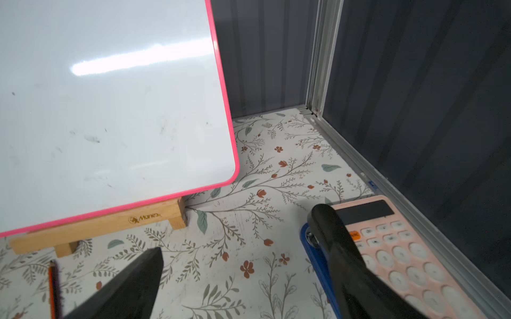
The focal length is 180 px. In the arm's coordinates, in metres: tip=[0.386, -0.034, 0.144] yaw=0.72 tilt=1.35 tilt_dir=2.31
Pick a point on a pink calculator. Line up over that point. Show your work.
Pink calculator: at (400, 248)
Where the gripper would land: below the image
Offset right in the image ≈ 0.156 m
Offset up in the image ≈ 0.051 m
Image right, in the arm's axes = (cos(yaw), sin(yaw)) = (cos(0.72), sin(0.72)) = (0.752, 0.659)
Image up, in the arm's axes = (-sin(yaw), cos(yaw)) = (-0.659, 0.752)
Move = offset right × image right + offset up × image up = 0.156 × (0.752, 0.659) + 0.051 × (-0.659, 0.752) = (0.084, 0.141) m
Goal = tip + move = (0.386, -0.034) + (0.084, 0.141) = (0.470, 0.107) m
Distance to move = √(0.084² + 0.141²) = 0.164 m
Lined up before moving (within 0.02 m)? 0.164 ≥ 0.02, so no
